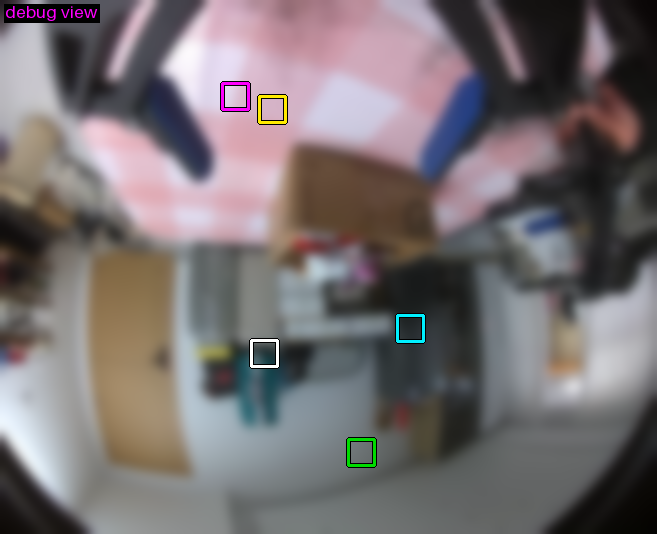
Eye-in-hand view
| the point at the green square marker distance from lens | 2388 mm |
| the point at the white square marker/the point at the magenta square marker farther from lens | The point at the white square marker |
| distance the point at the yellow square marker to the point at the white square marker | 2030 mm |
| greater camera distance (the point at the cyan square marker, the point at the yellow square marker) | The point at the cyan square marker |
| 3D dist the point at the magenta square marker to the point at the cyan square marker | 2690 mm |
